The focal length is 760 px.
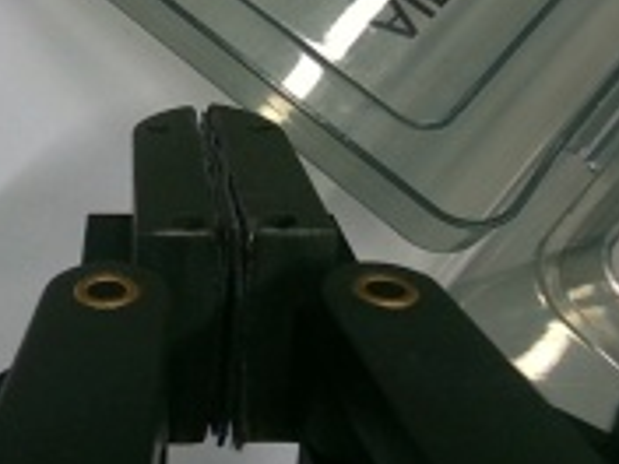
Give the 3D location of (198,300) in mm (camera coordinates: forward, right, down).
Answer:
(85, -13, 8)

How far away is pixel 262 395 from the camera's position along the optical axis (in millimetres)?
88

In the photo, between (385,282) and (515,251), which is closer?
(385,282)

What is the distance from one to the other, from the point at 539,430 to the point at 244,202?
39 millimetres

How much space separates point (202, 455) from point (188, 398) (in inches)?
1.15

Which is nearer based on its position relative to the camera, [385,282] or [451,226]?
[385,282]

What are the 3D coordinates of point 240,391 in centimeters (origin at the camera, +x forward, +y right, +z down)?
(8.7, -0.8, 1.8)

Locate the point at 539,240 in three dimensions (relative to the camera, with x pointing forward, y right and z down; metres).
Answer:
(0.123, 0.033, 0.001)

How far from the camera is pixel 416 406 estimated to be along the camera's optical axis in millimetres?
66

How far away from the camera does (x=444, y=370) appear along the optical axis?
71mm

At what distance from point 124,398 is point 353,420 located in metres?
0.022

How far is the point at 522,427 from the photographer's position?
2.55 inches

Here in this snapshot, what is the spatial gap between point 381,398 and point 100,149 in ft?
0.226

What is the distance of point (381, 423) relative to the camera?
0.067 metres

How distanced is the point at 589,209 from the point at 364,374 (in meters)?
0.082

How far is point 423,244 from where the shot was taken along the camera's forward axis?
12.5 centimetres

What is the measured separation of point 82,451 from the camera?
2.22 inches

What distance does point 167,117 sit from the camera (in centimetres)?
12.0

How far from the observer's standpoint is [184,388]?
86 mm

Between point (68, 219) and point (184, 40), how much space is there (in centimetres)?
3.5
